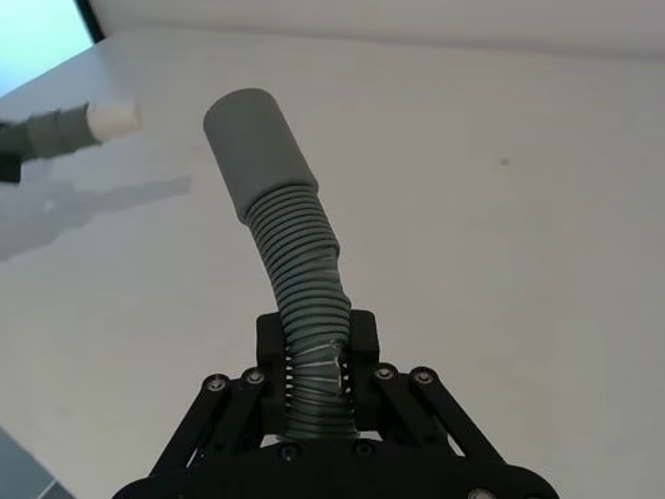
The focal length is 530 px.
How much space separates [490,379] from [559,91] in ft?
1.012

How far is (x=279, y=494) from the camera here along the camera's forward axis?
4.16 inches

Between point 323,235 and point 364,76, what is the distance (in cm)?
46.3

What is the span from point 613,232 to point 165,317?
312 millimetres

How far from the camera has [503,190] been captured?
0.420 metres

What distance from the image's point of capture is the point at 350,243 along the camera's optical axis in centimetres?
41.1

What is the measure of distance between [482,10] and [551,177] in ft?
0.879

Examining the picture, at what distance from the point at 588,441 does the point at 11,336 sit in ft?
1.279

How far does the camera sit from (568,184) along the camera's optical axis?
0.409m

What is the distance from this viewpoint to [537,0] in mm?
557

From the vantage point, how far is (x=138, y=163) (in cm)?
51.9

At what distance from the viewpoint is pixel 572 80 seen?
1.648ft

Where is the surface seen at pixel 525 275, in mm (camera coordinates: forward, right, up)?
(357, 126, -17)

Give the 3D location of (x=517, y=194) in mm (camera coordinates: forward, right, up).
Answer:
(413, 139, 41)

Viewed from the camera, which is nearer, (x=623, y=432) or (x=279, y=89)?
(x=623, y=432)

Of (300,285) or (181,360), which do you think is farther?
(181,360)

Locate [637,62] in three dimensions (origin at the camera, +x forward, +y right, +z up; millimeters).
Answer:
(503, 276, 170)

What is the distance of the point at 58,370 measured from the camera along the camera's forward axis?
35.1 centimetres

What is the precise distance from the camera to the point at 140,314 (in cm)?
37.5

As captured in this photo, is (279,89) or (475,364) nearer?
(475,364)

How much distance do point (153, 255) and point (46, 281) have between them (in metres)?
0.095

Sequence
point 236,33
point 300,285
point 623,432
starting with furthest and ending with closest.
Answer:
point 236,33, point 623,432, point 300,285

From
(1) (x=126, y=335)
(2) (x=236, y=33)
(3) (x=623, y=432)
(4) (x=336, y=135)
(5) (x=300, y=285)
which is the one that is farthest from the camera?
(2) (x=236, y=33)
